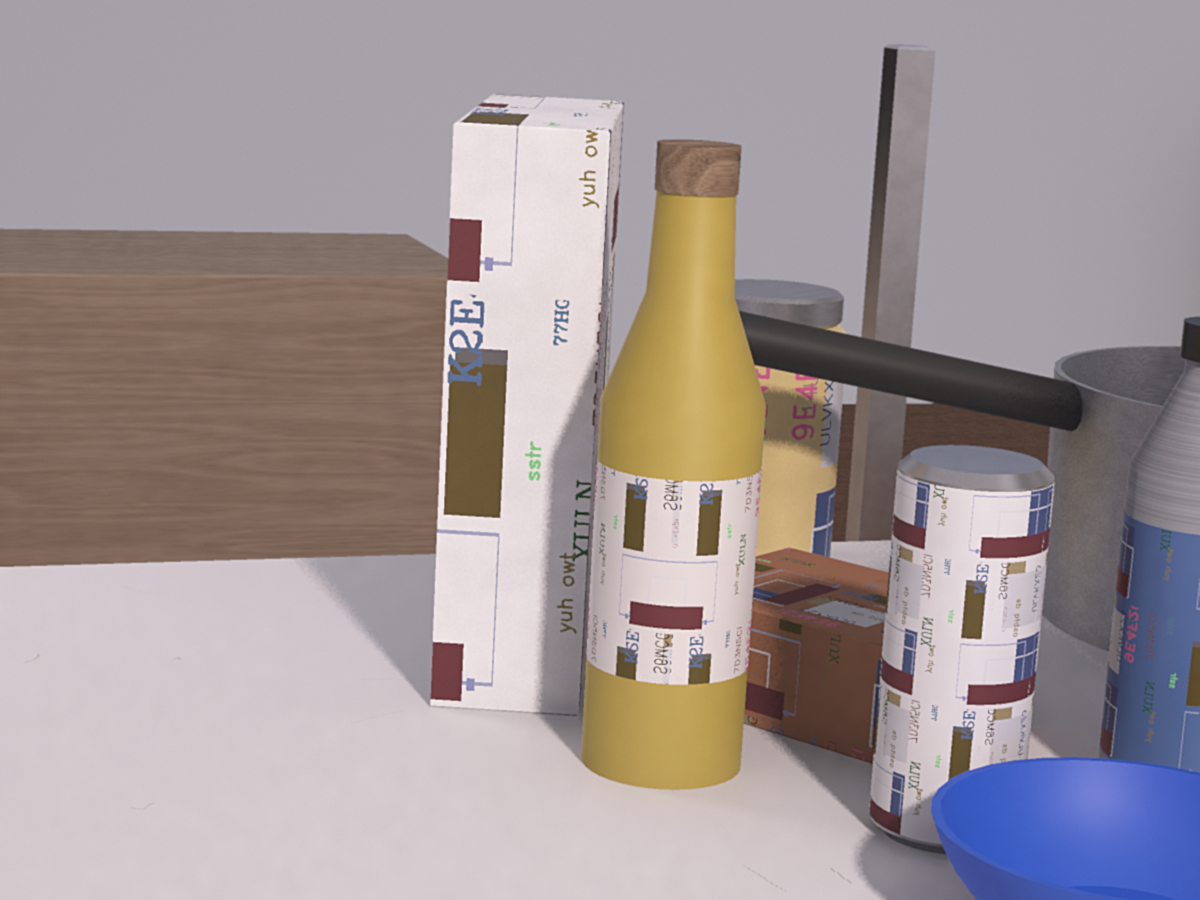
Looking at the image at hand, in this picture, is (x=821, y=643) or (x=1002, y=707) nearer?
(x=1002, y=707)

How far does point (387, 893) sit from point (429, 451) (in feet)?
9.515

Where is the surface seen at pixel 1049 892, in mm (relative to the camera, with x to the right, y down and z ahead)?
(131, 129, 693)

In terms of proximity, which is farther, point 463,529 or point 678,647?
point 463,529

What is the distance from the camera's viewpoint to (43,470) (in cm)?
347.1

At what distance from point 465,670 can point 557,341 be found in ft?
0.447

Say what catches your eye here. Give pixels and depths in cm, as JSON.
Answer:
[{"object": "box", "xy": [523, 399], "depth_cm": 91.1}]

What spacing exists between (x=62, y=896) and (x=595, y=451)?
0.981 ft

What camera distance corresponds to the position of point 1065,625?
109.0 cm

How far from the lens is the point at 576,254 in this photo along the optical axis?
0.898 metres

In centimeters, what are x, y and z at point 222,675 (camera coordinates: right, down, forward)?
(-15.3, 9.1, 96.3)

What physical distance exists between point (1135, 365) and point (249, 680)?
19.08 inches

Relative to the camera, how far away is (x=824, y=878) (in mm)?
788

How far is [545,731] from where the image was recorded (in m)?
0.918

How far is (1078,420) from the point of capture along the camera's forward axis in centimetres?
106.9

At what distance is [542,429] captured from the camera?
0.913 metres

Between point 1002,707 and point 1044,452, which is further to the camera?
point 1044,452

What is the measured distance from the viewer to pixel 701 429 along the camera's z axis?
2.737 ft
